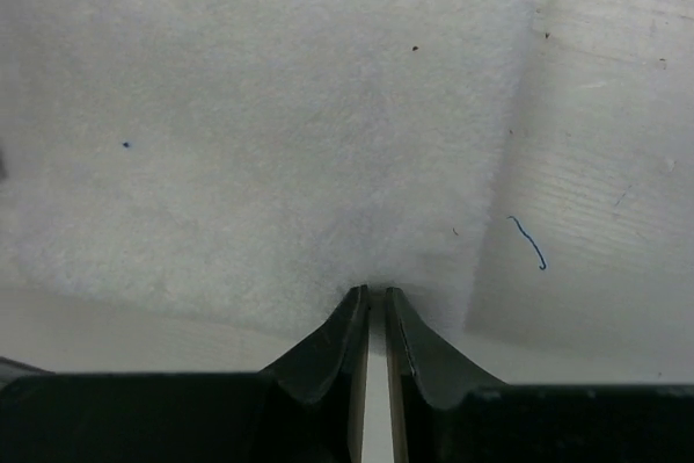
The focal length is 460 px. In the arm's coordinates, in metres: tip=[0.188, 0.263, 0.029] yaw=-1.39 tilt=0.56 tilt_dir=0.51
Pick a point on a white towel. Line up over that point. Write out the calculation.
White towel: pixel (309, 111)
Where the gripper would land: (375, 298)
Error right in the image ≈ -0.020 m
Error up in the image ≈ 0.059 m
Image right, in the arm's axes = (cos(yaw), sin(yaw)) = (cos(-1.39), sin(-1.39)) = (0.180, -0.984)
Image up, in the arm's axes = (-sin(yaw), cos(yaw)) = (0.984, 0.180)
Move = error right * image right + error up * image up = -0.020 * (0.180, -0.984) + 0.059 * (0.984, 0.180) = (0.054, 0.030) m
Target = tip + move = (0.188, 0.263) + (0.054, 0.030) = (0.242, 0.293) m
Length of the move = sqrt(0.054^2 + 0.030^2) = 0.062 m
Lined up already (within 0.02 m)? 0.062 >= 0.02, so no
